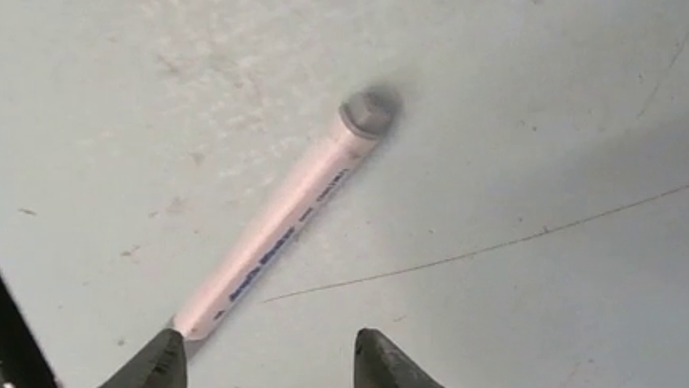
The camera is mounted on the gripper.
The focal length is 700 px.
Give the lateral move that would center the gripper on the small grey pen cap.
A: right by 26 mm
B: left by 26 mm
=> A
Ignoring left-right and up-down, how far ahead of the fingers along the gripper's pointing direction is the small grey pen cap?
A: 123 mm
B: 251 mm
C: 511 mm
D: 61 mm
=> D
